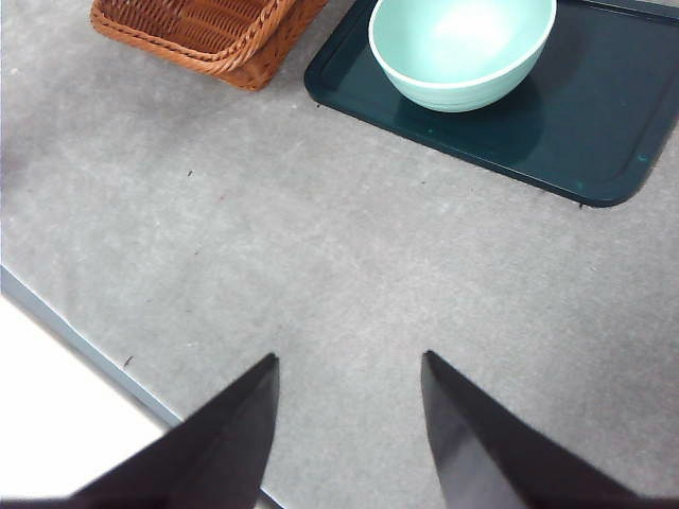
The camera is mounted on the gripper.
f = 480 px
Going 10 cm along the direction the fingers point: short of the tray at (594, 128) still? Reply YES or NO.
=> YES
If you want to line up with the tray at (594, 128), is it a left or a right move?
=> right
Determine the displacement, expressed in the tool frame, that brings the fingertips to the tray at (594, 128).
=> right 16.4 cm, then up 3.4 cm, then forward 22.4 cm
